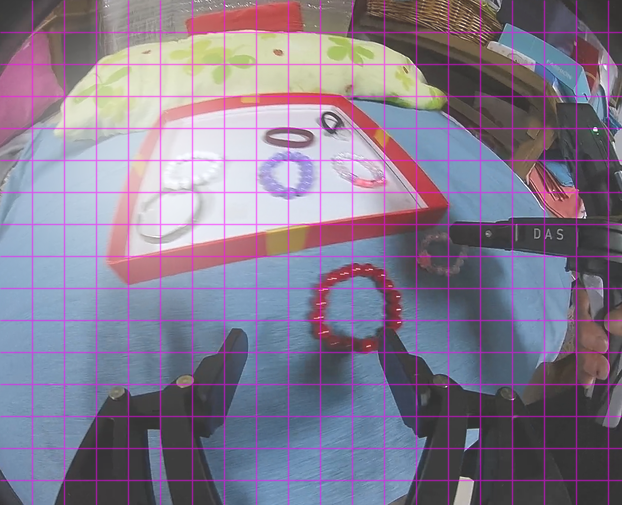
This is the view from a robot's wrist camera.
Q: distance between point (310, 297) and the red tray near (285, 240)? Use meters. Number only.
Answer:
0.040
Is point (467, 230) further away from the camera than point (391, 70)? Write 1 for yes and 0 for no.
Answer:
0
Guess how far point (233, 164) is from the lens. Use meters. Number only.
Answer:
0.222
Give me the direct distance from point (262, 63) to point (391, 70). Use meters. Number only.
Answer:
0.255
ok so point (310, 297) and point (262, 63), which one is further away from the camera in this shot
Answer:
point (262, 63)
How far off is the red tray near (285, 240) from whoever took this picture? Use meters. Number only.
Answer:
0.156
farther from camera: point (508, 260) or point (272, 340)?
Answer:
point (508, 260)
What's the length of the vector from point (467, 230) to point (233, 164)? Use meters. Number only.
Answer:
0.215
